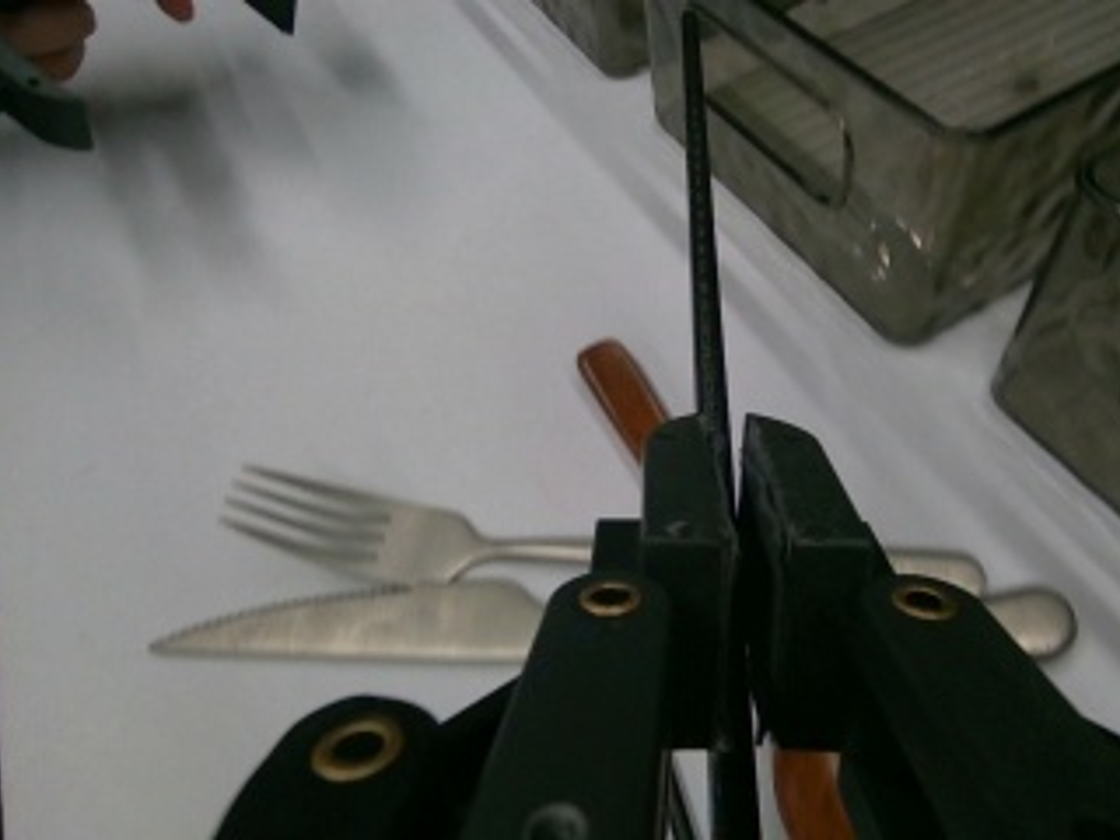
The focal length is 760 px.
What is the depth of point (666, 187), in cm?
28.2
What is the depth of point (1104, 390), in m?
0.178
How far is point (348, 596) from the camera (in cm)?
20.2
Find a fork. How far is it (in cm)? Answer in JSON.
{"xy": [386, 540], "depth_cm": 21.0}
